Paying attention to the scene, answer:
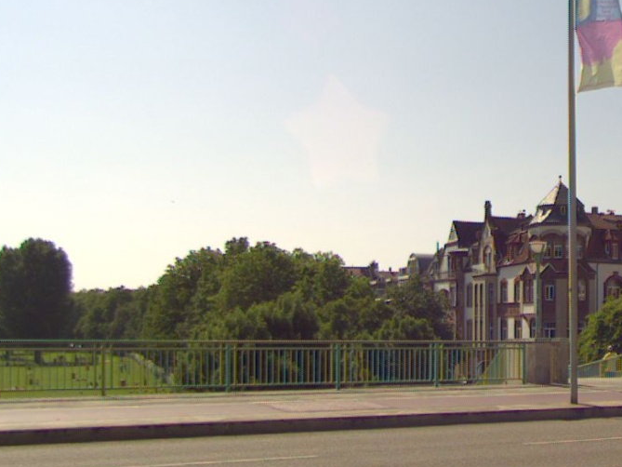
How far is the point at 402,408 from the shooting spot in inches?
603

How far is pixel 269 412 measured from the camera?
14607 mm

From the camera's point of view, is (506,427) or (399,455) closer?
(399,455)

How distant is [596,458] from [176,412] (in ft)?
23.0

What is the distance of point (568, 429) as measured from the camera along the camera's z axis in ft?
42.5

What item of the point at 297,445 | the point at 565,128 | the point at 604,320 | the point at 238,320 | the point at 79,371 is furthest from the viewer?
the point at 604,320

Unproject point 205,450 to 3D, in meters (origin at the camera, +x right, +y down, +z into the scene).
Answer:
(-1.22, 2.51, 11.30)

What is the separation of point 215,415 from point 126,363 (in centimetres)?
534

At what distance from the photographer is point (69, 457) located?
11046 mm

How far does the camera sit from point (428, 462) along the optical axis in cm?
980

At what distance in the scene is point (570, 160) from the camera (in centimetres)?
1769

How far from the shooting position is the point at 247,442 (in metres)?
12.2

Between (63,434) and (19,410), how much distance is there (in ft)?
5.33

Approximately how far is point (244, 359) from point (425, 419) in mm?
27008

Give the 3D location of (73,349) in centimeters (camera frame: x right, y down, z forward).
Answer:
(-447, 219, 1890)

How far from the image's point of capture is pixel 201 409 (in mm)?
14906

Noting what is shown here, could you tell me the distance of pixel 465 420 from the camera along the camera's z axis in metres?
15.0

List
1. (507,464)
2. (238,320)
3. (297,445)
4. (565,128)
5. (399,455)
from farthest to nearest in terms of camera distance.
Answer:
(238,320) > (565,128) > (297,445) > (399,455) > (507,464)

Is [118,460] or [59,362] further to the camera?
[59,362]

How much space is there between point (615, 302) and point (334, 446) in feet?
188

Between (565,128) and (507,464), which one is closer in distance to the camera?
(507,464)

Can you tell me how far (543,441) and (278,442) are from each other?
11.4ft

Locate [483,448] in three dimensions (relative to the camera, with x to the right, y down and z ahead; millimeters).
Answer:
(2073, 2507, 10825)
